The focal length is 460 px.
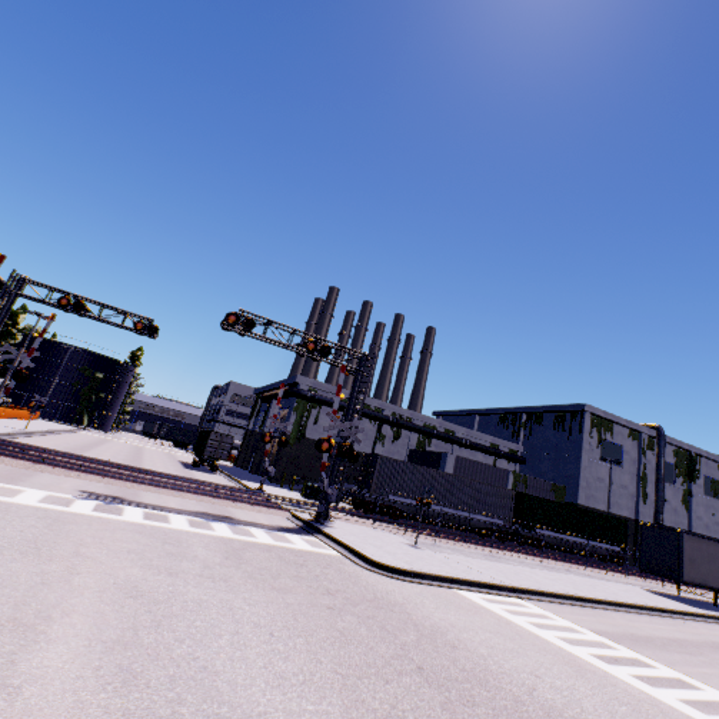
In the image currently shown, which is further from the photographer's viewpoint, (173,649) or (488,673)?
(488,673)

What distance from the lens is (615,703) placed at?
8185 millimetres

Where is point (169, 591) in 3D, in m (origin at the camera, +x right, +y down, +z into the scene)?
(-3.38, 4.17, 9.00)

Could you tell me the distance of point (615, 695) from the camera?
861cm

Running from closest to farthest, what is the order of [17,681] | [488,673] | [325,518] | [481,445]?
[17,681]
[488,673]
[325,518]
[481,445]

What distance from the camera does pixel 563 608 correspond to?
641 inches

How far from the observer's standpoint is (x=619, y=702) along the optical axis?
8.30 metres

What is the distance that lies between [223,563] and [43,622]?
548 cm

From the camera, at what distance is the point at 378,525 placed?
26830mm

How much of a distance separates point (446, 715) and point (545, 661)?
14.9ft

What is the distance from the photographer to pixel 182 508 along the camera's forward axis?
63.0 ft

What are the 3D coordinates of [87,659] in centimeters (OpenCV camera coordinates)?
(-312, 348, 595)

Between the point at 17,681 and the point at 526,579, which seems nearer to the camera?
the point at 17,681

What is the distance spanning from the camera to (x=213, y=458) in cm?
4448

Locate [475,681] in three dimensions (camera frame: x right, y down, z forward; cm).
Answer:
(195, 527, 785)

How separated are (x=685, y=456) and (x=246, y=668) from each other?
223 feet

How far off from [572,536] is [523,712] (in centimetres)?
3572

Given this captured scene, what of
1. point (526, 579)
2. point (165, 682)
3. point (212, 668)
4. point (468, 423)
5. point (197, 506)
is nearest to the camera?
point (165, 682)

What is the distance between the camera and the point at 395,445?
5215 cm

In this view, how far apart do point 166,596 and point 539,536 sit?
34.4 m

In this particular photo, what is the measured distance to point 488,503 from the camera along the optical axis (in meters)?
35.1

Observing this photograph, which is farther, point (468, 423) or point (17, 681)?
point (468, 423)

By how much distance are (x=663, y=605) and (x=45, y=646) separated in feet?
82.0
